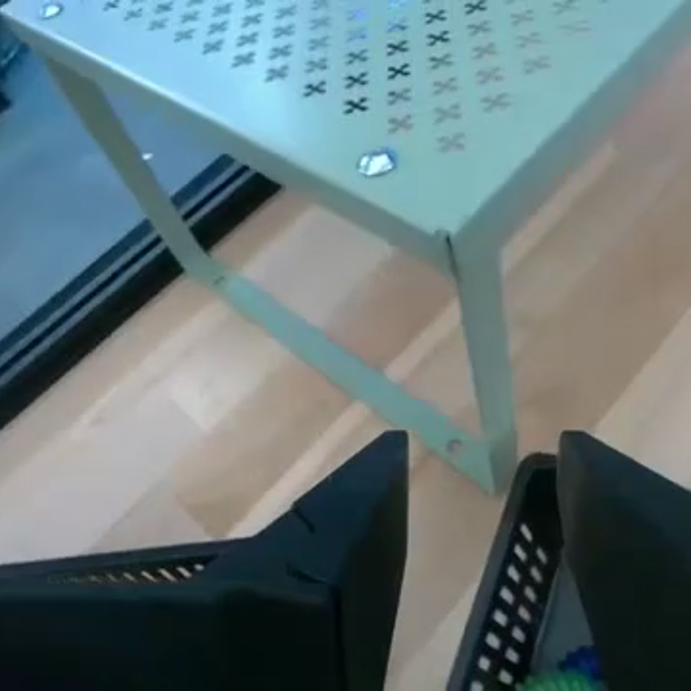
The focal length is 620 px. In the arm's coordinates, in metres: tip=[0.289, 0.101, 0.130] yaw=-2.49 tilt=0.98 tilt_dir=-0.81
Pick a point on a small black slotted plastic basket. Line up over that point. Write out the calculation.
Small black slotted plastic basket: pixel (526, 626)
Going straight down, the gripper lands at: (513, 599)
Offset right in the image ≈ 0.003 m
Offset up in the image ≈ -0.002 m
Image right, in the arm's axes = (cos(yaw), sin(yaw)) = (cos(-2.49), sin(-2.49)) = (-0.795, -0.606)
Image up, in the arm's axes = (-sin(yaw), cos(yaw)) = (0.606, -0.795)
Move = offset right × image right + offset up × image up = 0.003 × (-0.795, -0.606) + (-0.002) × (0.606, -0.795) = (-0.004, 0.000) m
Target = tip + move = (0.289, 0.101) + (-0.004, 0.000) = (0.285, 0.101) m
Length of the move = √((-0.004)² + 0.000²) = 0.004 m
Lined up to begin with (within 0.02 m)? 0.004 < 0.02, so yes
